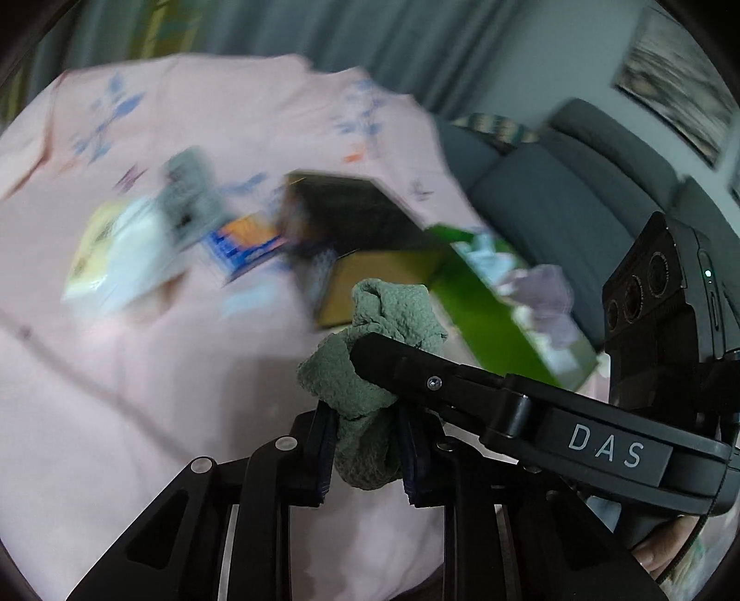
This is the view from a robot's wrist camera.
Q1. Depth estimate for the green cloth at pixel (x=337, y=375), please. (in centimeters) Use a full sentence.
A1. The green cloth at pixel (x=337, y=375) appears at a camera distance of 10.4 centimeters.

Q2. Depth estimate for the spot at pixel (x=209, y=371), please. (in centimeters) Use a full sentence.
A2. The spot at pixel (x=209, y=371) appears at a camera distance of 19.4 centimeters.

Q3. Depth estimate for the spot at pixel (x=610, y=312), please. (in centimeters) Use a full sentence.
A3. The spot at pixel (x=610, y=312) appears at a camera distance of 11.7 centimeters.

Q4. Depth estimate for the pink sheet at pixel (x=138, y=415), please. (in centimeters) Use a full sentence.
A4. The pink sheet at pixel (x=138, y=415) appears at a camera distance of 14.4 centimeters.

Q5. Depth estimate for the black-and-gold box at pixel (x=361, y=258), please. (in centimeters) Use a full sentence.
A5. The black-and-gold box at pixel (x=361, y=258) appears at a camera distance of 21.4 centimeters.

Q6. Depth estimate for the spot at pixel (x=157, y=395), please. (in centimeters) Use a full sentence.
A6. The spot at pixel (x=157, y=395) appears at a camera distance of 16.1 centimeters.

